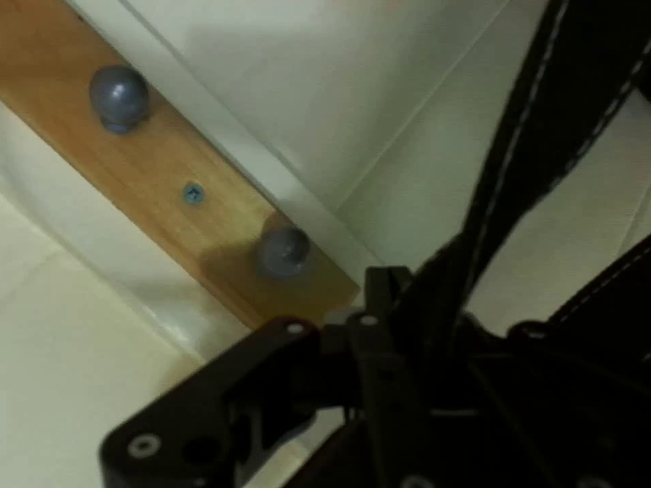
**Question:** What is the depth value of the small screw seen at column 193, row 193 in inches? No need to be exact.
**Answer:** 8

**Question:** The wooden rail seen at column 146, row 163 vs pixel column 394, row 450: how much deeper into the scene is the first in inches? No need to be exact.
**Answer:** 4

**Question:** In terms of depth, which comes first from the camera: pixel column 60, row 120 or pixel column 261, row 358?
**Answer:** pixel column 261, row 358

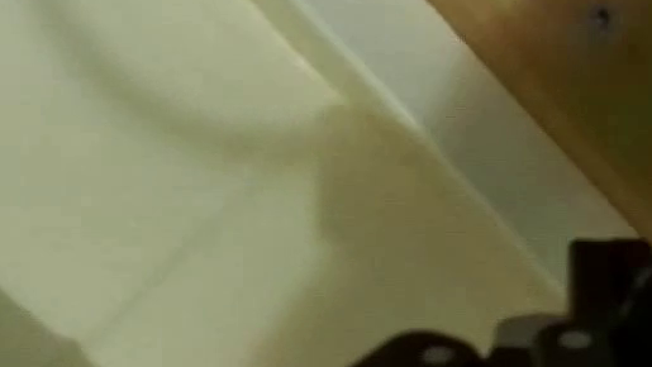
**Question:** What is the depth value of pixel column 566, row 353 in inches? No need to be exact.
**Answer:** 5

